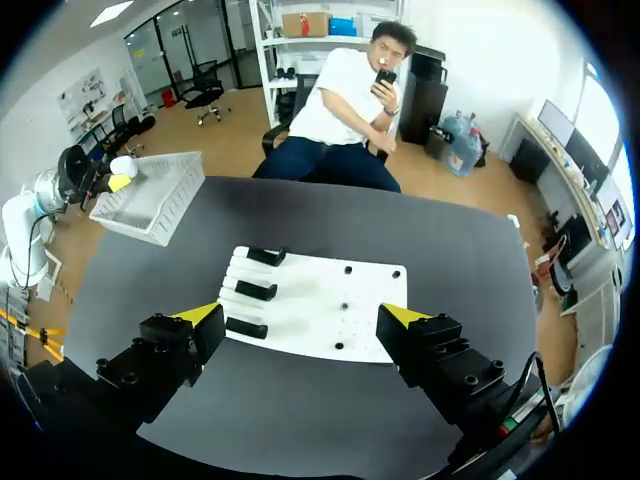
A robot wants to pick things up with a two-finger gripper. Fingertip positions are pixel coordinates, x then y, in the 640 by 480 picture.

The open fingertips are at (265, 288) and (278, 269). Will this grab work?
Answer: No

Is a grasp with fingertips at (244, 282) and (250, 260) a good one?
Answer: No

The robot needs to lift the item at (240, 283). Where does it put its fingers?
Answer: [[255, 306], [261, 282]]

